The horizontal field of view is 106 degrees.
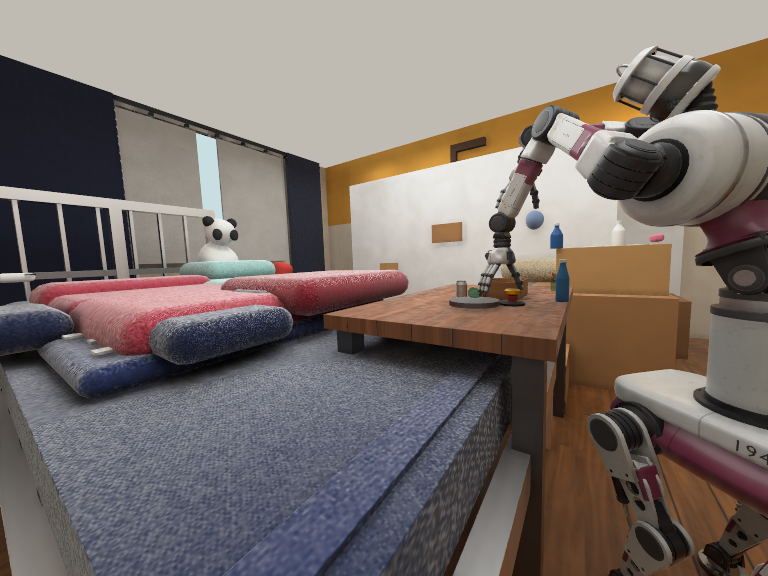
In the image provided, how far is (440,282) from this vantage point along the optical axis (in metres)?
3.595

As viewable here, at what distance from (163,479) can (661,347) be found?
93.67 inches

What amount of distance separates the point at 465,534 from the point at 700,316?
3548 mm

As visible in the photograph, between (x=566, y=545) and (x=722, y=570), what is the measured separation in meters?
0.374

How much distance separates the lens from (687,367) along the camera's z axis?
222.3 cm

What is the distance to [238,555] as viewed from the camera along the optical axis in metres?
0.322

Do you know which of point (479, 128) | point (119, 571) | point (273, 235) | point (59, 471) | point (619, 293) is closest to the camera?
point (119, 571)

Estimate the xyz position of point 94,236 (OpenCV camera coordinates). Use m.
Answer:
(-2.848, -0.507, 2.851)

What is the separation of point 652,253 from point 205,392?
95.38 inches

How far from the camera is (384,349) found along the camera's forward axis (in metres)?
1.045

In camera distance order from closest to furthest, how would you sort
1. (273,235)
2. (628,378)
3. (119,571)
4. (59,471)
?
(119,571) < (59,471) < (628,378) < (273,235)

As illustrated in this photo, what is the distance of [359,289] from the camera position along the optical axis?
136.2 centimetres

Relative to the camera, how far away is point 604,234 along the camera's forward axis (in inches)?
104.03

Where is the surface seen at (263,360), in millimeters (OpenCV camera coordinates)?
(-404, 243, 971)

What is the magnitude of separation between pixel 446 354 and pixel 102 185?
3786 mm

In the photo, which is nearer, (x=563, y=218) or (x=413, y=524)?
(x=413, y=524)

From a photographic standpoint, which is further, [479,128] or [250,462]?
[479,128]

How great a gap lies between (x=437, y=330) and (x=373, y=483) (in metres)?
0.427

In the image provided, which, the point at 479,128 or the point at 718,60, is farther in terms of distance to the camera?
the point at 479,128

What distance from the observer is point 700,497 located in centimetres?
105.6

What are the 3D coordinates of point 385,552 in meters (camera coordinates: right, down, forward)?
(0.002, 0.291, 0.319)

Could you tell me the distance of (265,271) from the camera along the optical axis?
8.369 ft

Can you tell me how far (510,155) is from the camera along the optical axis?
9.888 ft
